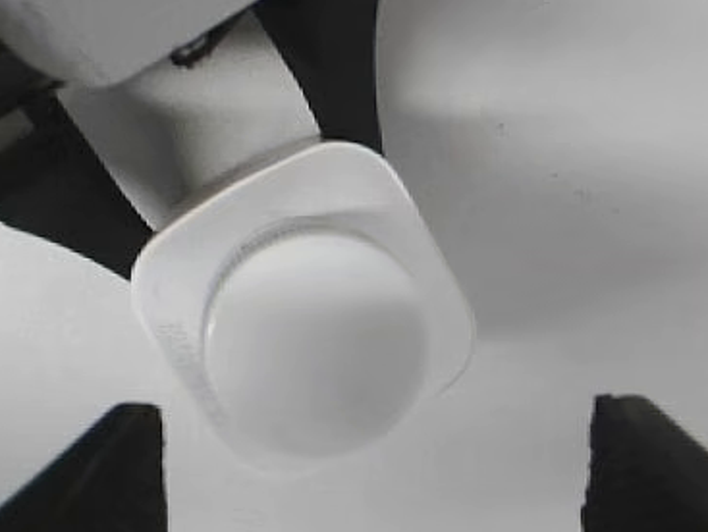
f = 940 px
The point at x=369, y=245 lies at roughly 16.0 cm from the camera.
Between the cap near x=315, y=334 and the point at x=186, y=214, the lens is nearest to the cap near x=315, y=334.
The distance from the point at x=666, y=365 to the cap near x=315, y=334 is 16.9 cm.
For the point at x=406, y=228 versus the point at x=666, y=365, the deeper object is the point at x=666, y=365.
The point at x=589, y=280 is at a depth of 28.5 cm.
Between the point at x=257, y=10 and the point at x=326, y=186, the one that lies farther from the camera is the point at x=257, y=10.
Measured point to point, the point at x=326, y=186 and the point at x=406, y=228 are 1.7 cm apart.
